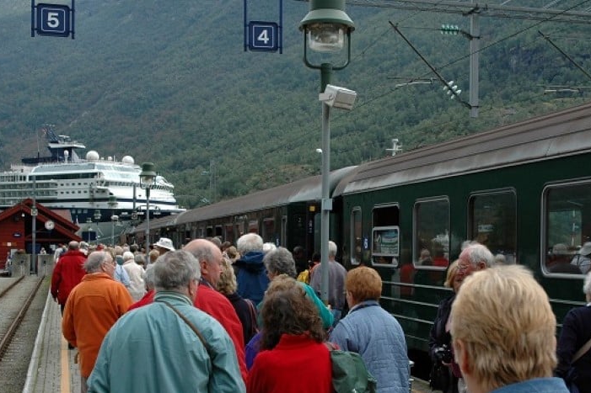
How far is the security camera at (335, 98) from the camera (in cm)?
704.3
